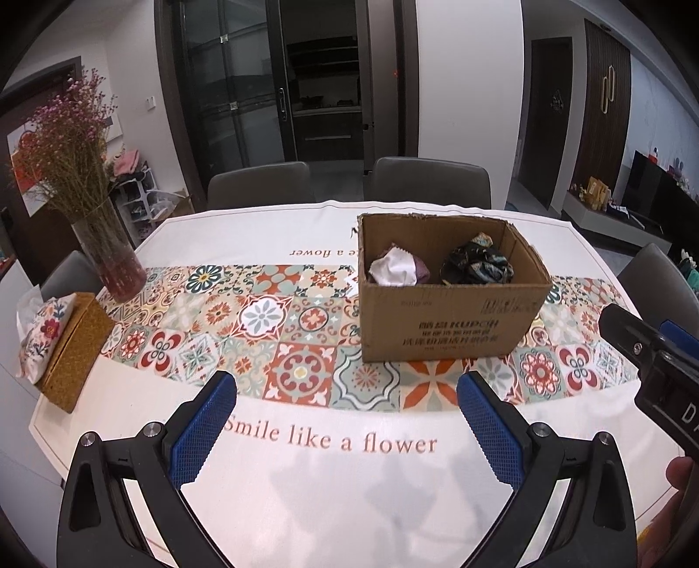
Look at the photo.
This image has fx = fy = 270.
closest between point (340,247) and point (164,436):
point (164,436)
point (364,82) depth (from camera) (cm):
126
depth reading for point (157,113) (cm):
117
